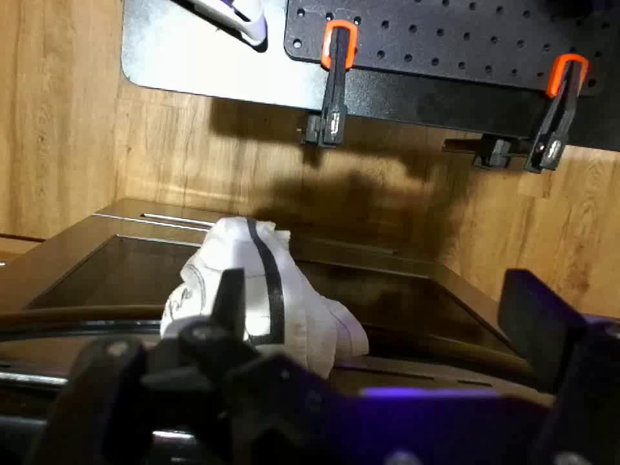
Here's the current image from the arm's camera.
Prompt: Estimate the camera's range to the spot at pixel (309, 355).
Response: 414 millimeters.

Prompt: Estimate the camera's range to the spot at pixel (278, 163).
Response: 1240 millimeters.

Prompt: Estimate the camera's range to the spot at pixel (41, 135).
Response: 1138 millimeters.

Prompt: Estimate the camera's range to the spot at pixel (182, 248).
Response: 841 millimeters.

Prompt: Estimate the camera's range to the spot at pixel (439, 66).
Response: 441 millimeters.

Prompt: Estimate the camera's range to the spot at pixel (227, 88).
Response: 436 millimeters.

